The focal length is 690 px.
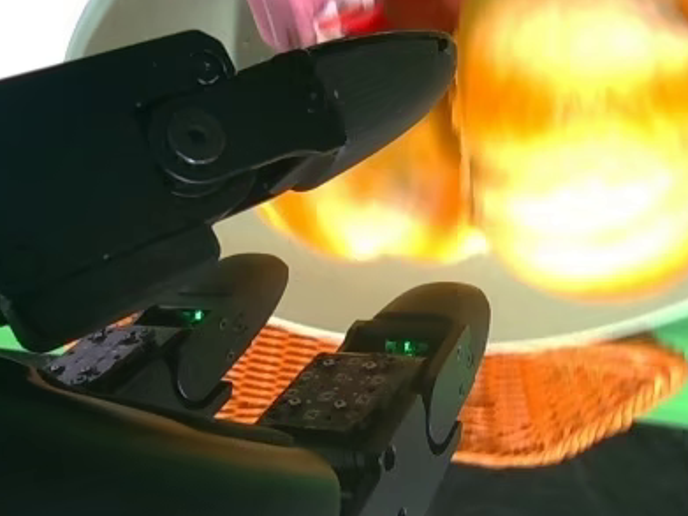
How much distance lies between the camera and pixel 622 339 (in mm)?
289

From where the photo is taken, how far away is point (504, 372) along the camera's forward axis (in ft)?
1.433

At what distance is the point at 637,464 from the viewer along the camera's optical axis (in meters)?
0.853

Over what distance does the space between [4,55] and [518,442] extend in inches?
13.74

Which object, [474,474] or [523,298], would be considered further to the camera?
[474,474]

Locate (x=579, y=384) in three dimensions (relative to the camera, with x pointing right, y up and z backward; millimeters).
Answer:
(132, -71, -377)

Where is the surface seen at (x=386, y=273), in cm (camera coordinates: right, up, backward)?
(1.8, -0.7, -28.5)

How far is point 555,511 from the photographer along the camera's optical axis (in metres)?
0.822

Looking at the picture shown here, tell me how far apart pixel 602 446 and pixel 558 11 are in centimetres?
81.8

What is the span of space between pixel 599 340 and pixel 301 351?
19.2 centimetres

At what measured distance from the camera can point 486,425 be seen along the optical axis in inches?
17.15

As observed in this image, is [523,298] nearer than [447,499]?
Yes

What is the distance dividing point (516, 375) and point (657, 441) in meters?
0.552

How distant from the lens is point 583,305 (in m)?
0.282

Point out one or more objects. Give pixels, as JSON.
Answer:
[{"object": "bread", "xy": [592, 118]}]

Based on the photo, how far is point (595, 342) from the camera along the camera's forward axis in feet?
0.935

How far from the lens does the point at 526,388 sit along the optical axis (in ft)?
1.399
